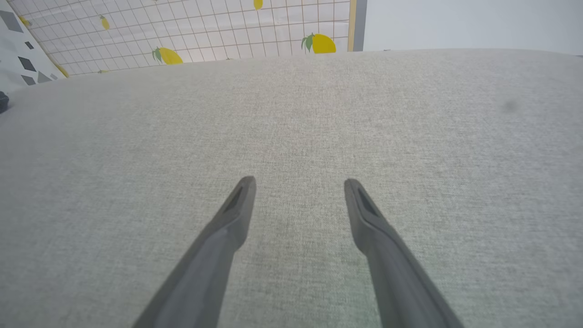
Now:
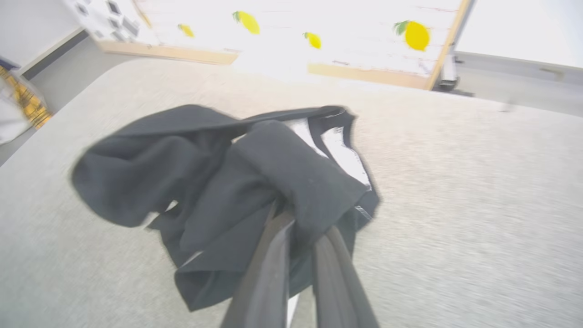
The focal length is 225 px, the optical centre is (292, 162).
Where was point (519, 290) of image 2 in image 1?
[424, 148]
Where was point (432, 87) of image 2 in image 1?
hidden
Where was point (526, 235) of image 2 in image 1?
[418, 107]
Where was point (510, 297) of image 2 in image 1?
[417, 155]
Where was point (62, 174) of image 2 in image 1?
out of view
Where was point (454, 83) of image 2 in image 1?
hidden
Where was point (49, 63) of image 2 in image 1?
out of view
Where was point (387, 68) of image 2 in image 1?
hidden
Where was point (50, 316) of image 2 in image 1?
out of view
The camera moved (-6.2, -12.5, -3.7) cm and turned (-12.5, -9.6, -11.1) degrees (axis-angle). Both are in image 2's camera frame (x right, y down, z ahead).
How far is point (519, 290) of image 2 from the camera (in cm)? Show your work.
Match in image 1: (424, 148)
Lens distortion: too large to triangulate
Depth by eye ≈ 17.3 cm
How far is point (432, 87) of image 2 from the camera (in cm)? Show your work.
Match in image 1: hidden, so can't triangulate
Depth by eye ≈ 79.5 cm
